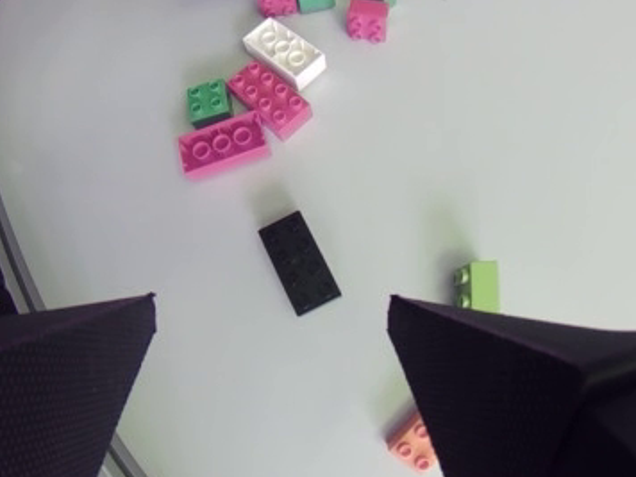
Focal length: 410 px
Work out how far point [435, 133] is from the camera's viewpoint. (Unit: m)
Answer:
0.29 m.
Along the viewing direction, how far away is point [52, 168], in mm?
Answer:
It's roughly 315 mm from the lens.
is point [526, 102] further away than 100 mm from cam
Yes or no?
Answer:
yes
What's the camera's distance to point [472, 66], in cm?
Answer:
Point [472, 66] sits about 30 cm away.
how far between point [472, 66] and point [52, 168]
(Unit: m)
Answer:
About 0.38 m.
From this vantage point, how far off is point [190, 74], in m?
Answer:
About 0.32 m from the camera.
